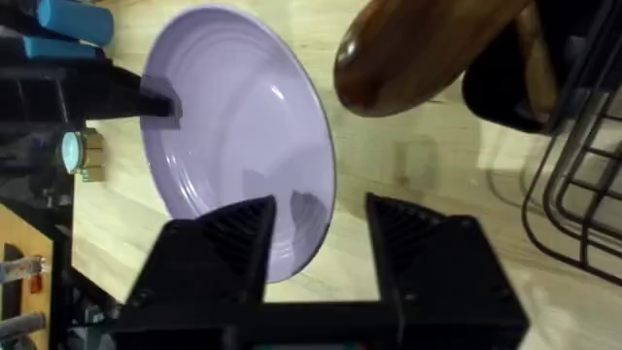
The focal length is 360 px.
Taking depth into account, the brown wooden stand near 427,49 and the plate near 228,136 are 6 inches apart.
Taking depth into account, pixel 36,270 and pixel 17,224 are 10 inches apart.
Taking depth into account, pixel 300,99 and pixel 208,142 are 4 inches apart.
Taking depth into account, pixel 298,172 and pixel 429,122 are 8 inches apart.
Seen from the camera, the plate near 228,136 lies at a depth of 10 inches.
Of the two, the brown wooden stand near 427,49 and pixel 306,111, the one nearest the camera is the brown wooden stand near 427,49.
